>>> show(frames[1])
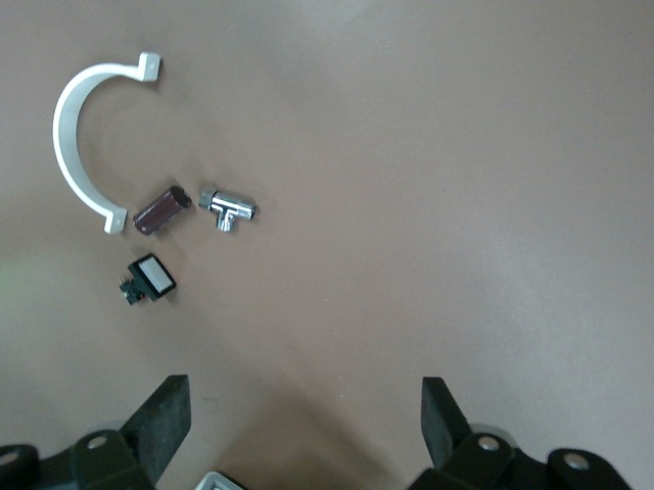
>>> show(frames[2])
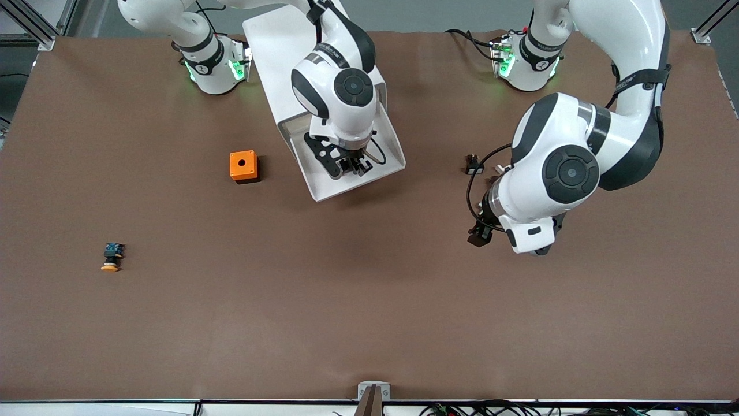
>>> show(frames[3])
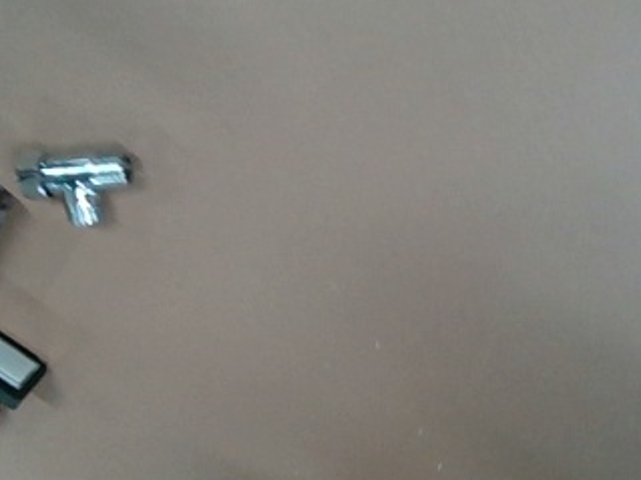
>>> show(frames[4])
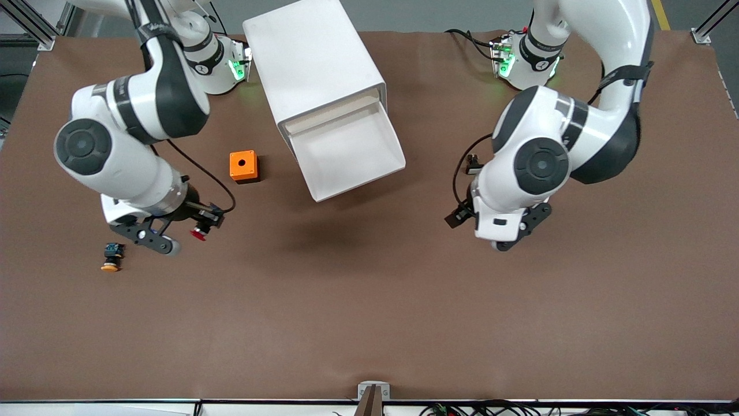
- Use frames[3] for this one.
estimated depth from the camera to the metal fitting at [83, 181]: 16 in
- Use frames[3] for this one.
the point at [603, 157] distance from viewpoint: 15 in
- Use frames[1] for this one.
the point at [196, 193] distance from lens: 17 in
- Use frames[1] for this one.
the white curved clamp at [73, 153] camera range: 17 in
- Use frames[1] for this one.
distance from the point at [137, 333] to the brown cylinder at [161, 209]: 7 in
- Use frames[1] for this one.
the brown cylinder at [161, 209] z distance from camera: 17 in
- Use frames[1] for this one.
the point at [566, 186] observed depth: 15 in
